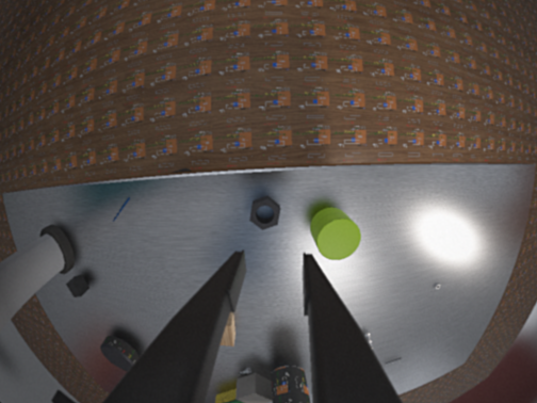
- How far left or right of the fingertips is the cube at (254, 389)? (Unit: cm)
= left: 6.1
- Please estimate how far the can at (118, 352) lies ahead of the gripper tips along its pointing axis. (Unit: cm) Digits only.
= 4.8
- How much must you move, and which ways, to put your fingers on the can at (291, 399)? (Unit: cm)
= right: 0.7, down: 32.9 and forward: 3.8
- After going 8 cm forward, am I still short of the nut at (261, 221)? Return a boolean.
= true
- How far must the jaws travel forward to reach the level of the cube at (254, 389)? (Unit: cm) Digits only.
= 6.5
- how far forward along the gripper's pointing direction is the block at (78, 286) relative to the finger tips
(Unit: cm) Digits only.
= 7.1
